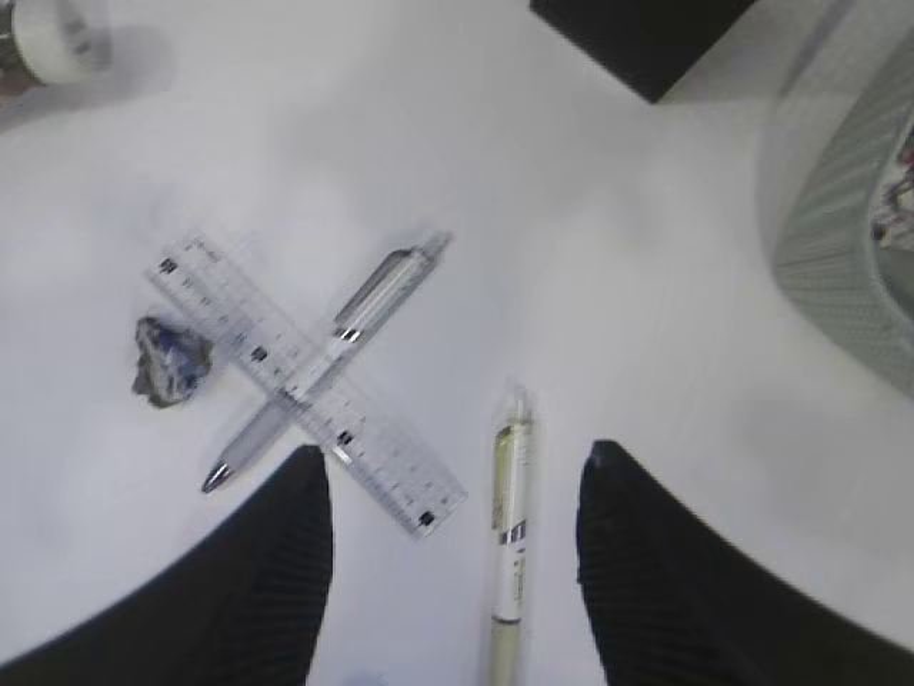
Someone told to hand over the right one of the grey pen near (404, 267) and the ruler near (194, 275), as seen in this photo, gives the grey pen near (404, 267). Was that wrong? No.
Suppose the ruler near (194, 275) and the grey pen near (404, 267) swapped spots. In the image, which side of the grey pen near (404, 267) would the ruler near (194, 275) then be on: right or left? Right.
